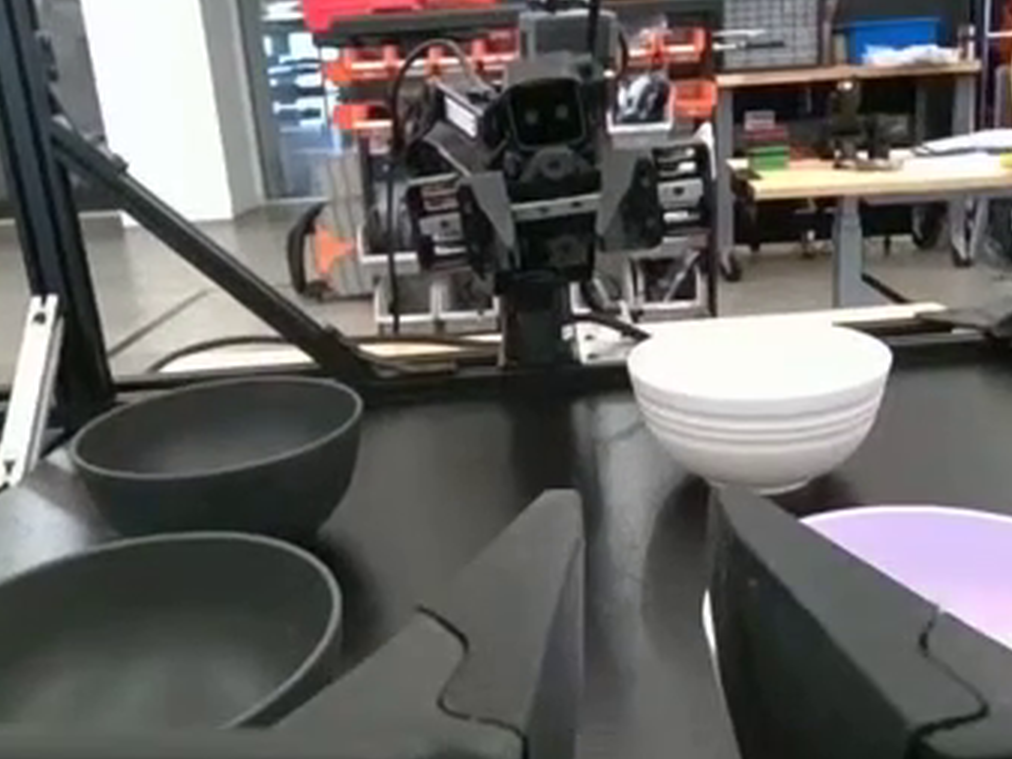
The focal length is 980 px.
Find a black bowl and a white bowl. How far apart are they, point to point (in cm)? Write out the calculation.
Black bowl: pixel (178, 448), depth ≈ 55.7 cm
White bowl: pixel (740, 370), depth ≈ 59.7 cm
Difference across the image ≈ 33.1 cm
Depth difference = 59.7 − 55.7 = 4.0 cm
Total distance = √(difference across the image² + depth difference²) = √(33.1² + 4.0²) = 33.3 cm
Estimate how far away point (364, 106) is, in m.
2.357
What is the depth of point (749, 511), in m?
0.097
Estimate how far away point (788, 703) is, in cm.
7.9
